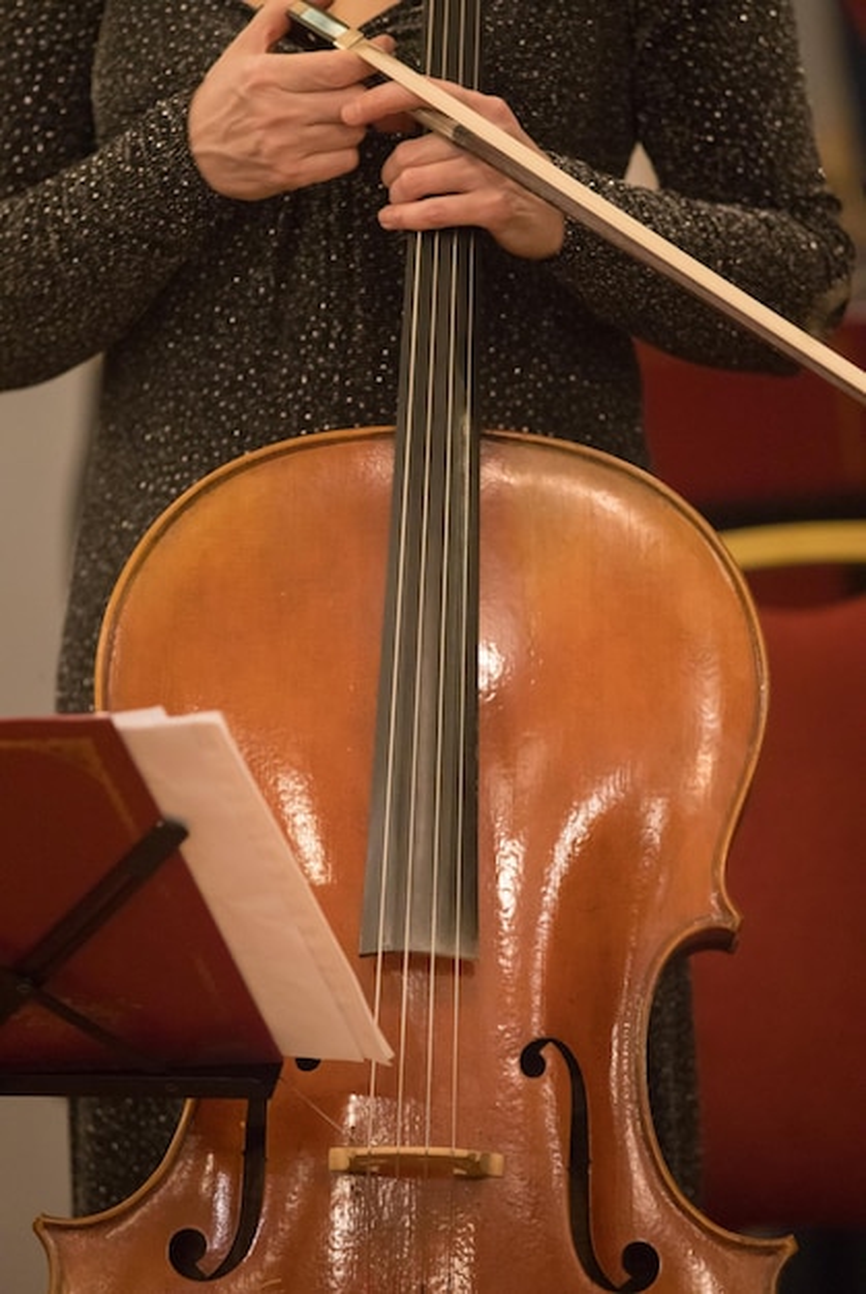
What's the biggest dimension of the cello bridge? Answer: 0.3ft.
The sheet music @ 253,887 to the cello bridge @ 416,1160, how far? Answer: 0.6ft.
i need the depth for the sheet music Answer: 4.6ft.
